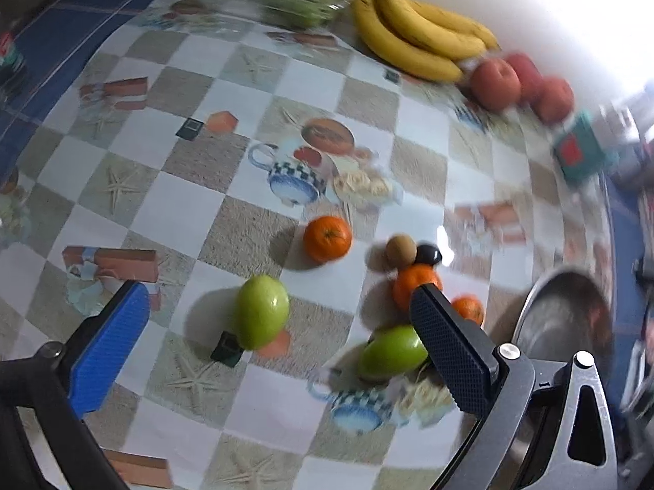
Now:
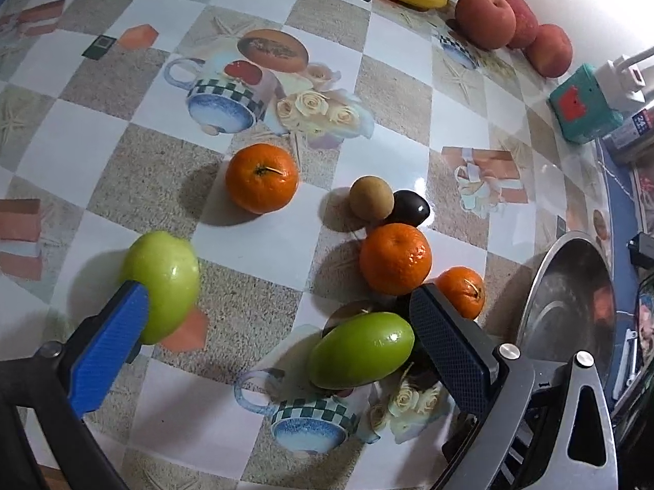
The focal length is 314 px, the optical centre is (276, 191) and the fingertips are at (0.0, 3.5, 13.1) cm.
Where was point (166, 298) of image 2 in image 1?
[270, 320]
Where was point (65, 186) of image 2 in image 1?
[177, 241]
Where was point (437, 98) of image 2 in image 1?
[451, 165]
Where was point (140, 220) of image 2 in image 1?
[240, 267]
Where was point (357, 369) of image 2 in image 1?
[392, 363]
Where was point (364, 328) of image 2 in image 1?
[397, 337]
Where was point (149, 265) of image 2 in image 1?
[259, 297]
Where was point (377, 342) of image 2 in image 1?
[405, 345]
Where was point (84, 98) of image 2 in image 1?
[185, 173]
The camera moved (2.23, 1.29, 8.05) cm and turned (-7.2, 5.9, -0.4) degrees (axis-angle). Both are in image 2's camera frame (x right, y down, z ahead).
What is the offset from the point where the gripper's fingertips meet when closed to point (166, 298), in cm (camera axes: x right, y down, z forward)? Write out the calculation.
Match in image 1: (270, 320)
Lens distortion: too large to triangulate
Depth: about 12.2 cm
Right of the camera: about -4.7 cm
Down from the camera: about 4.6 cm
Offset = (right, down, depth) - fingertips = (-4.7, 4.6, 12.2) - (0.0, 3.5, 13.1) = (-4.7, 1.1, -0.9) cm
Is that point where the fingertips would close? maybe
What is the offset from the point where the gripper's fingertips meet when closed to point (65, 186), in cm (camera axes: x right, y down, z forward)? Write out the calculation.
Match in image 1: (177, 241)
Lens distortion: too large to triangulate
Depth: about 16.0 cm
Right of the camera: about -12.8 cm
Down from the camera: about -0.3 cm
Offset = (right, down, depth) - fingertips = (-12.8, -0.3, 16.0) - (0.0, 3.5, 13.1) = (-12.8, -3.8, 2.9) cm
Is that point where the fingertips would close? no
